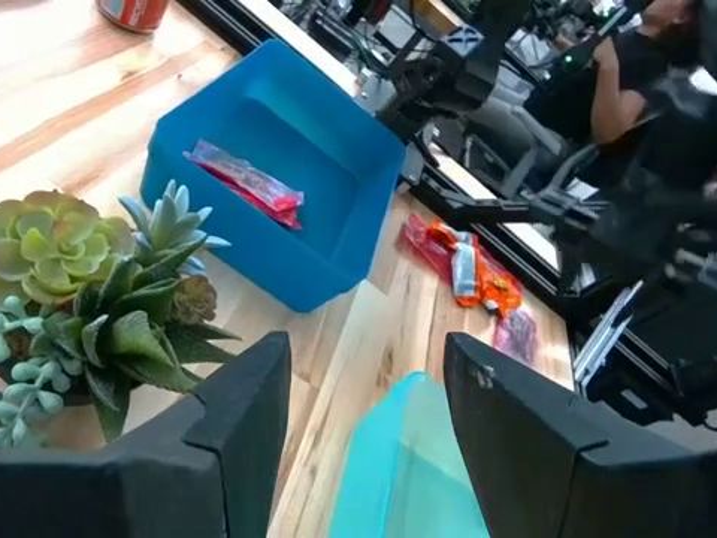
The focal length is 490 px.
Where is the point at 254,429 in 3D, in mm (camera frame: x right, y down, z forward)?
(-16, 24, 72)

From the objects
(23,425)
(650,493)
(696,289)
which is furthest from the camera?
(696,289)

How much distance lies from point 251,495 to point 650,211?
16.29 inches

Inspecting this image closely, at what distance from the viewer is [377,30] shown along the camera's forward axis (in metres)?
2.848

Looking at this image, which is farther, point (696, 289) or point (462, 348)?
point (696, 289)

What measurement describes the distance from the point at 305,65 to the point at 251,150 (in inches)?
4.43

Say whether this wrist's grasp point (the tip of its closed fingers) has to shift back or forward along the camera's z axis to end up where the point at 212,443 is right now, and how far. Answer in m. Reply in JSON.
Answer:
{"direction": "back", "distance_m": 0.051}

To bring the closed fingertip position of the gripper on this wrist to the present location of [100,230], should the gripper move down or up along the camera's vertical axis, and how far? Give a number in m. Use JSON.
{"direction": "up", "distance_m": 0.039}

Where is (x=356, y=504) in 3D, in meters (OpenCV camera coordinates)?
(-0.002, 0.148, 0.302)

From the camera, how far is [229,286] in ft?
1.211

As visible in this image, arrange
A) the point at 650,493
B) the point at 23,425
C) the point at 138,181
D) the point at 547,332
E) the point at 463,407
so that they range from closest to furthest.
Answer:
the point at 650,493 < the point at 463,407 < the point at 23,425 < the point at 138,181 < the point at 547,332

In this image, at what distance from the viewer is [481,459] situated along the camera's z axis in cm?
8.8

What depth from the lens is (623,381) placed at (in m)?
0.734

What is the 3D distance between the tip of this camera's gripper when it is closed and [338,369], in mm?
287

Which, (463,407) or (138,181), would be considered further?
(138,181)

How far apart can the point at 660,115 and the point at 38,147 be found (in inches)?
18.62

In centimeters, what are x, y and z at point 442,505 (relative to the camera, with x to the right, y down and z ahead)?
(6.5, 18.4, 37.7)

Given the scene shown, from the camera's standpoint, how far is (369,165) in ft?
1.838

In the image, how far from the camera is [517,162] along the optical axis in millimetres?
2077

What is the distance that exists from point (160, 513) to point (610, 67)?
1.904 meters

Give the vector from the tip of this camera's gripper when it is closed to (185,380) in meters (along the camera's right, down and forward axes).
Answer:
(-0.078, 0.028, 0.093)

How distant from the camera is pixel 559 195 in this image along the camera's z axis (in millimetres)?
477

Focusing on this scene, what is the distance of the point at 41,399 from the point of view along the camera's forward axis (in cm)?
19.5

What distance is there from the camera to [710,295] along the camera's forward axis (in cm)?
40.1

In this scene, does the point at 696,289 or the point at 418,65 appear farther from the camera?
the point at 418,65

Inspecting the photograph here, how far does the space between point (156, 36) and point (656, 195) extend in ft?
1.618

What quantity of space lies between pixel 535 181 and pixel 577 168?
0.559ft
